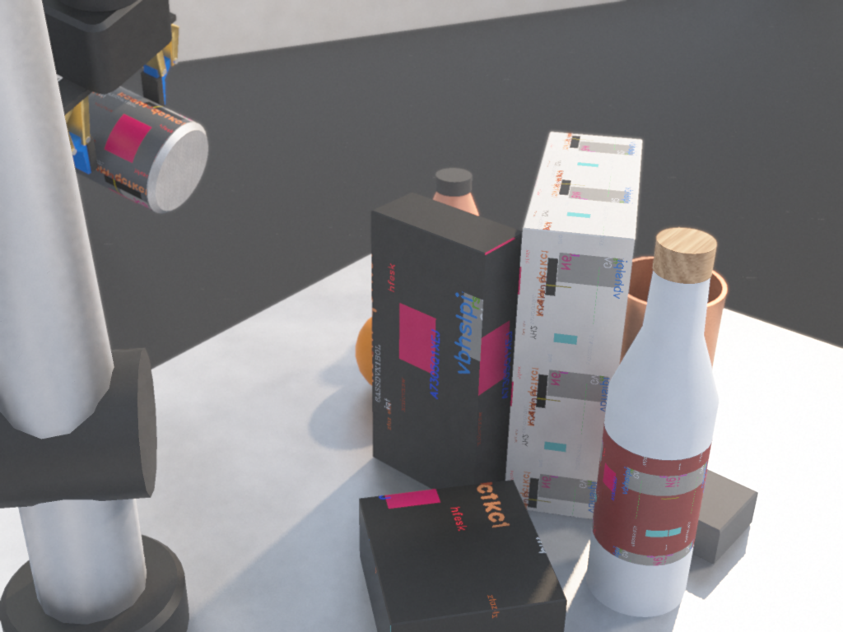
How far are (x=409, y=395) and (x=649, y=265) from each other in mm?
260

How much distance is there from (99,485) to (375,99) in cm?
291.7

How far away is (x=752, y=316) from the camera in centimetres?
224.3

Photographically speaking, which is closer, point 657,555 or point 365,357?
point 657,555

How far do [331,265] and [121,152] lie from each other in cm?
160.7

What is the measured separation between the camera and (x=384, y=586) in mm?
601

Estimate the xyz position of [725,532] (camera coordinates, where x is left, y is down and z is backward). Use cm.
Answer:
(-18.8, 13.3, -68.3)

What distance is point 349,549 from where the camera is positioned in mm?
696

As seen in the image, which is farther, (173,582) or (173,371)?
(173,371)

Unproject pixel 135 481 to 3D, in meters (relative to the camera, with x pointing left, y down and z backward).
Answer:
(0.140, 0.081, -0.540)

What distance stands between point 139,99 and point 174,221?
5.911 ft

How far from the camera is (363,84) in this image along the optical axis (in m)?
3.489

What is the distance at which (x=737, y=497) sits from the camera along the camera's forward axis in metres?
0.703

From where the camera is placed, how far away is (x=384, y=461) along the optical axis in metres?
0.771

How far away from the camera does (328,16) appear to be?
3.857 m

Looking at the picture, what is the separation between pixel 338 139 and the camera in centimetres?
306.7

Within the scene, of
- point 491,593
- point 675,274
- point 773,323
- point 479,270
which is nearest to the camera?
point 675,274
